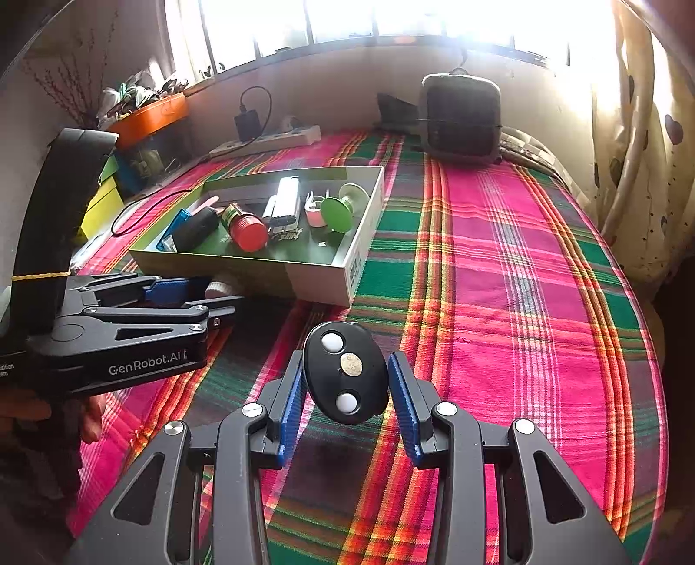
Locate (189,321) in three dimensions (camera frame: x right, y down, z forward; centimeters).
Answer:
(-7.6, 1.5, 11.4)

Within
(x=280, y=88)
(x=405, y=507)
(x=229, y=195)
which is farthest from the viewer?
(x=280, y=88)

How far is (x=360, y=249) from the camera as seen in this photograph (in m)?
0.18

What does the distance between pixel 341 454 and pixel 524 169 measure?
0.44 metres

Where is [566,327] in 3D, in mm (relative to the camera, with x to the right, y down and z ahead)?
(151, 24, 136)

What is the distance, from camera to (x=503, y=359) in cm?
13.2

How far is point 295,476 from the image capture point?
0.346 feet

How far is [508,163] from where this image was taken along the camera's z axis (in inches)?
13.05

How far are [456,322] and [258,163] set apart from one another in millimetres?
432

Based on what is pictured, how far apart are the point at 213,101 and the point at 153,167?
0.23 metres

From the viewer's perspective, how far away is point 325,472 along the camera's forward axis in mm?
106

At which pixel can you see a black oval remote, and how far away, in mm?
[345,373], 108 mm

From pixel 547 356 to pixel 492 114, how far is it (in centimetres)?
31.1

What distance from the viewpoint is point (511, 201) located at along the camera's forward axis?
0.25 metres

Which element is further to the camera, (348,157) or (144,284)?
(348,157)

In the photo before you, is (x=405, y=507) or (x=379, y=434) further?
(x=379, y=434)

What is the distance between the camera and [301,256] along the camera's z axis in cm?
21.4

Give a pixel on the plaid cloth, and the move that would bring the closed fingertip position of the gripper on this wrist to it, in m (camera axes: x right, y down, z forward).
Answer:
(499,270), offset (0.116, -0.053, 0.050)

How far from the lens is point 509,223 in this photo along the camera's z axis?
0.722 feet
